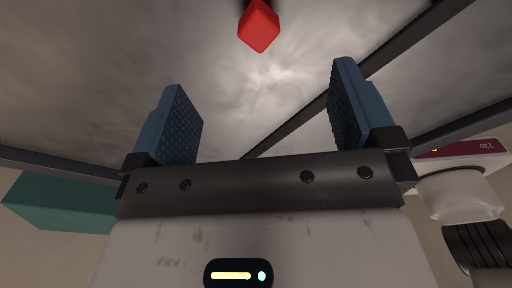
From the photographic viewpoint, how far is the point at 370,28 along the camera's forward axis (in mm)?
193

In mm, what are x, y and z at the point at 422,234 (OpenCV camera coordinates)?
(2181, 1185, 2505)

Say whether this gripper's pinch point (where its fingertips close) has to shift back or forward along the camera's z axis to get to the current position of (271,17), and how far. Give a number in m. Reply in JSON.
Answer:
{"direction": "forward", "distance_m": 0.038}

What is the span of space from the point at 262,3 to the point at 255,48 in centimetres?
3.6

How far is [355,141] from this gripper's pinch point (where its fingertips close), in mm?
69

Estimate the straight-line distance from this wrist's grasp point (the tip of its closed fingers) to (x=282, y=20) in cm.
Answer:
11.0

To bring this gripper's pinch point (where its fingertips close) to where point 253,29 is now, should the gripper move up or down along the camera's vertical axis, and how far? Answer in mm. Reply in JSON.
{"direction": "up", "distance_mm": 67}

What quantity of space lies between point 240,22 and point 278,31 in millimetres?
37

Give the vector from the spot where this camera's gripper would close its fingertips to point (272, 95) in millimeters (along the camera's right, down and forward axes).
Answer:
(22, -35, 140)

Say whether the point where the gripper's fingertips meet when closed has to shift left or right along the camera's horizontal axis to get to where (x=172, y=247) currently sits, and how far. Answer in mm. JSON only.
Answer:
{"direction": "left", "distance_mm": 26}

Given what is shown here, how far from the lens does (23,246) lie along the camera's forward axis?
161.7cm

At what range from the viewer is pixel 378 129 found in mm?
73

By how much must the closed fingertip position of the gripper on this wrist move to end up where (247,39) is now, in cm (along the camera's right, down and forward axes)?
(-0.9, -6.2, 4.6)

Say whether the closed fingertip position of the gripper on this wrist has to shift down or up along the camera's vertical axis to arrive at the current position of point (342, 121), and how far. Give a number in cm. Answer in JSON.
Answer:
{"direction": "down", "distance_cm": 2.1}

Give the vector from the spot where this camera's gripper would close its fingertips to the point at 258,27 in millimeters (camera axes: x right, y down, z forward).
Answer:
(1, -68, 37)

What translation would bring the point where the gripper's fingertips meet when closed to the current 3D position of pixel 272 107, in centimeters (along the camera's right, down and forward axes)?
(2.4, -2.2, 15.9)

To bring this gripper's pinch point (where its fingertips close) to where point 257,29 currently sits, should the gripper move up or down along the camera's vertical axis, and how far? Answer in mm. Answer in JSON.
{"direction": "up", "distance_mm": 67}

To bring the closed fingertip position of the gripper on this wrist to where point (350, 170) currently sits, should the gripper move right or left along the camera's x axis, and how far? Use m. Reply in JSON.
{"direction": "right", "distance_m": 0.029}

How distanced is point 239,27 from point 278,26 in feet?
0.11

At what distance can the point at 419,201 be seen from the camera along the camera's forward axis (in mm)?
2637
